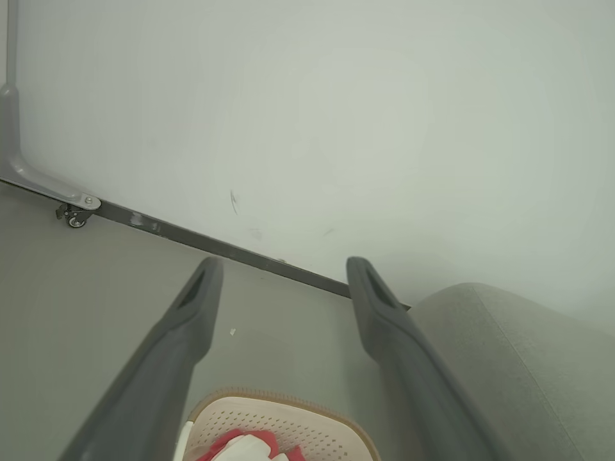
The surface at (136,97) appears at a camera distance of 608 millimeters.
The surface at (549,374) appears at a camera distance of 495 millimeters.
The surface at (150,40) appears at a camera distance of 555 millimeters.
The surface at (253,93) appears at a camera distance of 631 millimeters.
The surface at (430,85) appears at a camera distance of 652 millimeters.
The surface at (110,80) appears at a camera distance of 585 millimeters.
